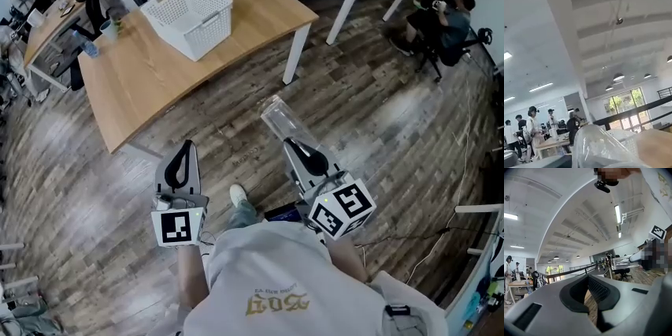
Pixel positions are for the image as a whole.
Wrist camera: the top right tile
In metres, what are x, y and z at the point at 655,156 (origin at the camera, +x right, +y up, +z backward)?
(0.469, -0.468, -0.647)

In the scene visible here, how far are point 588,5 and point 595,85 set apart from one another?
16.448 ft

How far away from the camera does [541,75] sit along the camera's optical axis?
18.726 feet

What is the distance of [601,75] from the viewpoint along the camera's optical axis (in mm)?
7051

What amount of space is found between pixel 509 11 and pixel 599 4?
216.5 cm

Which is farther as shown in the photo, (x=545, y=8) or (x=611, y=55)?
(x=611, y=55)

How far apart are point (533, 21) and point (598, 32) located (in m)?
2.21

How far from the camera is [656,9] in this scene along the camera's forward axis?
3730 millimetres

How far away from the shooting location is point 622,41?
545.2 cm

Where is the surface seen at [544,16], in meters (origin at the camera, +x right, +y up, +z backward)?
(-1.076, 1.770, -2.709)

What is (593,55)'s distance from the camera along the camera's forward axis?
5.38 metres

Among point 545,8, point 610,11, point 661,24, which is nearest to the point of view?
point 545,8

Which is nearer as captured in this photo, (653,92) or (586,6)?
(586,6)

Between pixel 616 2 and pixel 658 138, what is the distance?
139.25 inches

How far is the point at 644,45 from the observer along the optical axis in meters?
5.85

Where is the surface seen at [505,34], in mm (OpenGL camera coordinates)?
(-2181, 1413, -2611)

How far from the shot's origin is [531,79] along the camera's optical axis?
221.94 inches

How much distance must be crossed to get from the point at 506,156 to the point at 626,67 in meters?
7.72

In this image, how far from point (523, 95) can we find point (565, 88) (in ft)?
7.88

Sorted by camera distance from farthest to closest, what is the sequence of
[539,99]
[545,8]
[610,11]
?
[539,99] → [610,11] → [545,8]

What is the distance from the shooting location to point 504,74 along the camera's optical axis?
426.3cm

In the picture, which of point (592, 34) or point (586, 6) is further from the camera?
point (592, 34)

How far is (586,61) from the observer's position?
5775 millimetres
